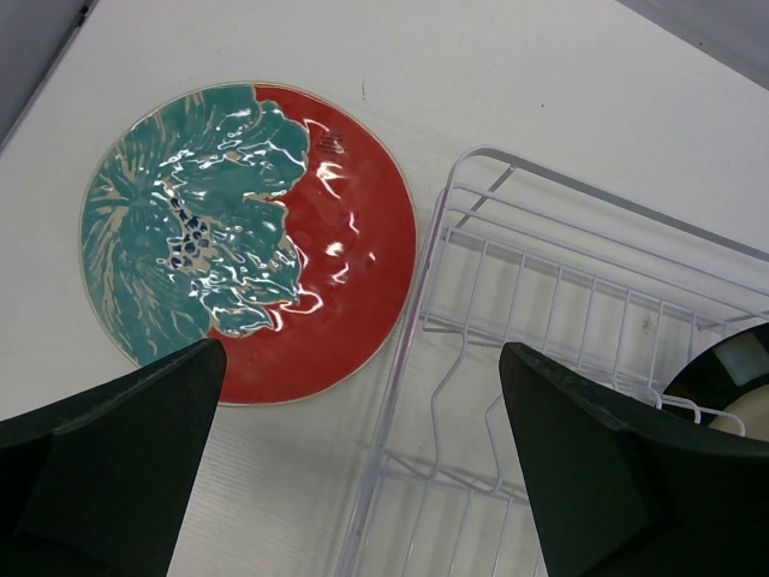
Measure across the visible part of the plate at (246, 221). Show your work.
Actual size ≈ 21.0 cm
Edges: (95, 172), (402, 308)
Size in pixels = √((402 - 95)² + (308 - 172)²) = 336 px
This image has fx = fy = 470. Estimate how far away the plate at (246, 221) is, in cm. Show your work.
Distance = focal length · actual size / size in pixels = 470 · 21.0 / 336 = 29.4 cm
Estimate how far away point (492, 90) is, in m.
0.372
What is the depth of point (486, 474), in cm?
33.7
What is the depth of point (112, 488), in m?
0.089
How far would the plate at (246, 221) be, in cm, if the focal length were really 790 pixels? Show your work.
Distance = focal length · actual size / size in pixels = 790 · 21.0 / 336 = 49.4 cm
